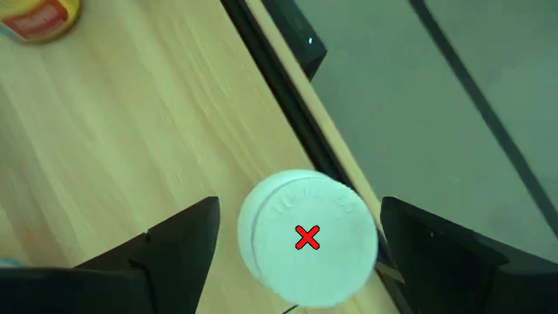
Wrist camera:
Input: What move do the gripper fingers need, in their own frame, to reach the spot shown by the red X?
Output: 0.1 cm right, 1.0 cm down, 0.5 cm back
